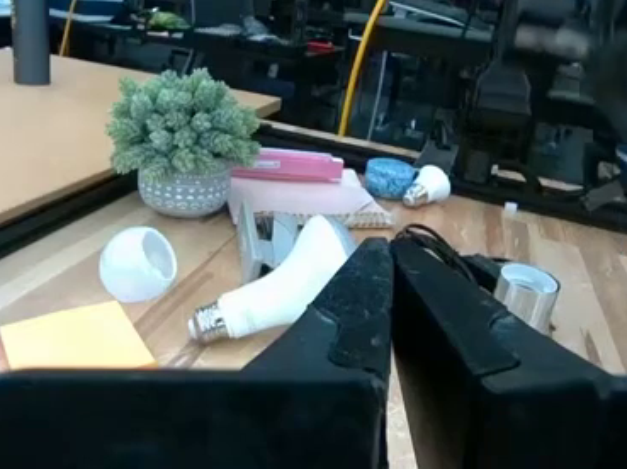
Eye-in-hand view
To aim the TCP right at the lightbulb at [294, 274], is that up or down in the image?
down
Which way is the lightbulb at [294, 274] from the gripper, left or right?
left
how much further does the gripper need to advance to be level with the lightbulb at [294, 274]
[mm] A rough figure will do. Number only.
252
